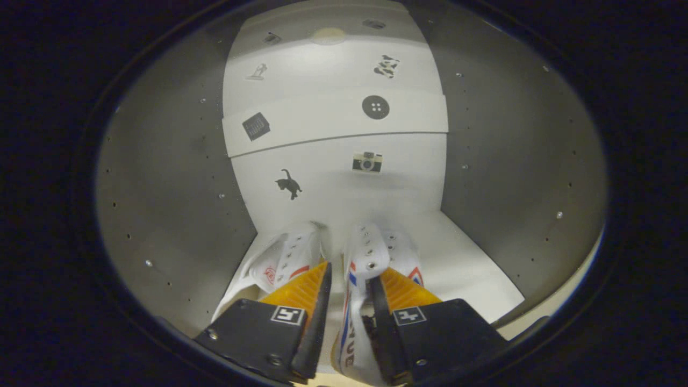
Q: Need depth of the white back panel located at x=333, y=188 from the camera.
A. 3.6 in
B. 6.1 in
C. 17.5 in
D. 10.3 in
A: D
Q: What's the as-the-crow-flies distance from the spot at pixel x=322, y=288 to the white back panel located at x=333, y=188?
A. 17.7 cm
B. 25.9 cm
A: A
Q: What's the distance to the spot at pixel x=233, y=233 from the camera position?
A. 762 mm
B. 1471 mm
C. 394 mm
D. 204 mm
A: D
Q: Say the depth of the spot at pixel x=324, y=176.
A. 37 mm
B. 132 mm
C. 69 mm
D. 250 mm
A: D
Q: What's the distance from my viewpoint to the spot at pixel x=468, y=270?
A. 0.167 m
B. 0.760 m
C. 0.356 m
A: A
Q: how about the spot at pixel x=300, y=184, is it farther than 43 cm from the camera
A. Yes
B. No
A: B
